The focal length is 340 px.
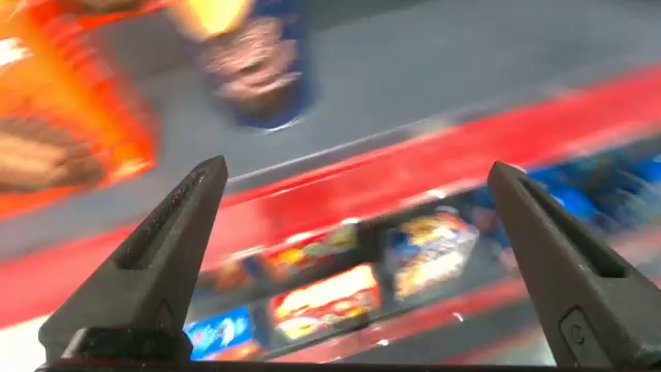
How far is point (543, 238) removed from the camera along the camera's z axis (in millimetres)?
92

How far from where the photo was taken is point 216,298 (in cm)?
55.1

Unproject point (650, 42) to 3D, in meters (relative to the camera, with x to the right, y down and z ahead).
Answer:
(0.218, -0.100, 0.227)

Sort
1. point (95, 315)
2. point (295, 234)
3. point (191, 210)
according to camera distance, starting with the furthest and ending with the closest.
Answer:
point (295, 234) > point (191, 210) > point (95, 315)

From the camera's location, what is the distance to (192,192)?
10.1cm

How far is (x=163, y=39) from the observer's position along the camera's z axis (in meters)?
0.30

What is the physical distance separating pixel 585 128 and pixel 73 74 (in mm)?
298

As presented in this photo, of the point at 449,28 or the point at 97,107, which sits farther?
the point at 449,28

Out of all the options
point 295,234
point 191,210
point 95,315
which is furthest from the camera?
point 295,234

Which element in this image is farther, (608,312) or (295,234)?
(295,234)

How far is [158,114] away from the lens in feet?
0.80

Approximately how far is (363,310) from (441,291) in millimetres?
126

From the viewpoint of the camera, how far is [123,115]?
0.640 feet

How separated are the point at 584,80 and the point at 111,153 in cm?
29.8

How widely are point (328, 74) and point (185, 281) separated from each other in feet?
0.63

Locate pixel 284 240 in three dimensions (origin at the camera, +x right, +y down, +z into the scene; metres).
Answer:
(-0.029, 0.032, 0.217)

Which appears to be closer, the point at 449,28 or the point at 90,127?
the point at 90,127

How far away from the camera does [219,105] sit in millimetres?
242

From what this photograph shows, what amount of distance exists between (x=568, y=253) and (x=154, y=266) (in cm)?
10.0

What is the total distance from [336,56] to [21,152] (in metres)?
0.20

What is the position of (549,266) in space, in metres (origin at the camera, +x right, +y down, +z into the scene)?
(0.059, 0.020, 0.089)

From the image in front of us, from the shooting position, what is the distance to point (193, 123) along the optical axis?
0.23 m

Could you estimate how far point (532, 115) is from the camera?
0.21m
